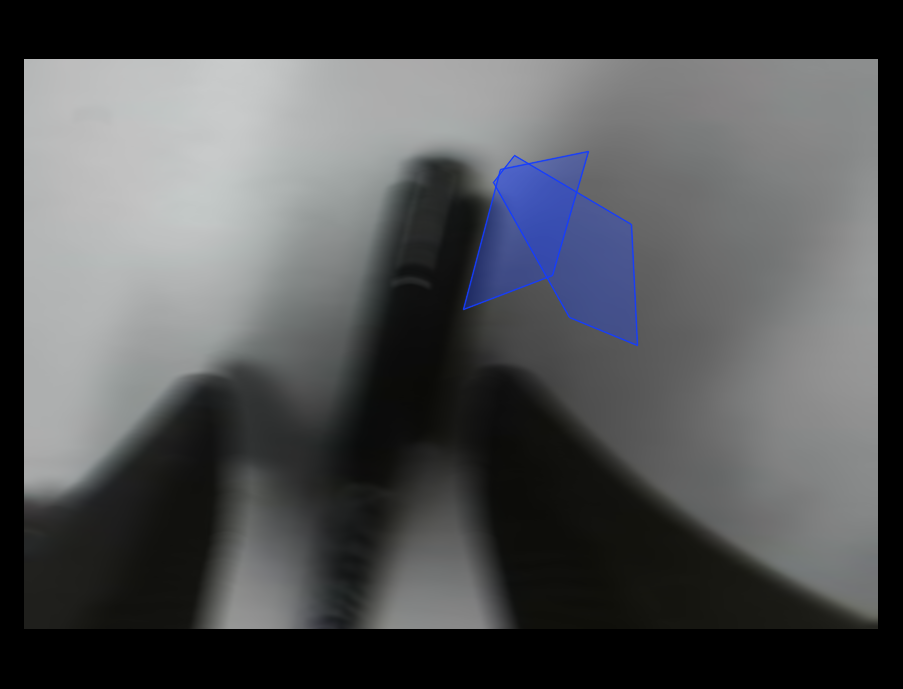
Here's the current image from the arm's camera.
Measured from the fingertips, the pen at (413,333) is 0.9 inches away.
